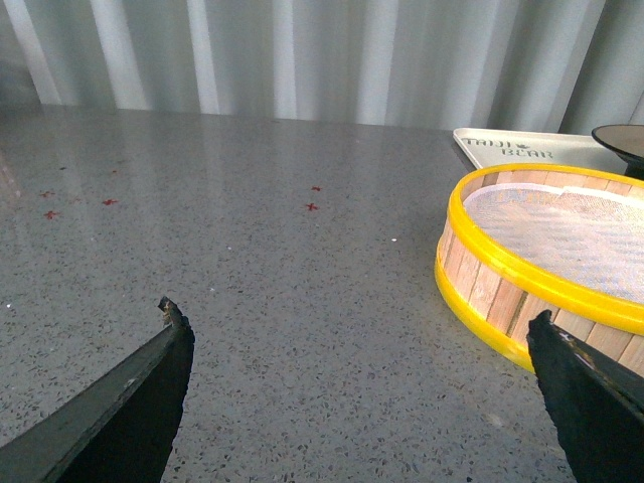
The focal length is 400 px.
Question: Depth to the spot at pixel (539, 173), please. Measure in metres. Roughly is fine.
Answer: 0.37 m.

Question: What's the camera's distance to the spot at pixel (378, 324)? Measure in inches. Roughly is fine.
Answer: 11 in.

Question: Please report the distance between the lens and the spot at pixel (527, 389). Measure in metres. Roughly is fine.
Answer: 0.23 m.

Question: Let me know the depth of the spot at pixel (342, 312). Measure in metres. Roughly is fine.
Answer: 0.28 m.

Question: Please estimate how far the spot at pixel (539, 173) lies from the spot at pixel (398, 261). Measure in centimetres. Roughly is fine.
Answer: 16 cm.

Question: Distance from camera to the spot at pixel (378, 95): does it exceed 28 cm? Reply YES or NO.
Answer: YES.

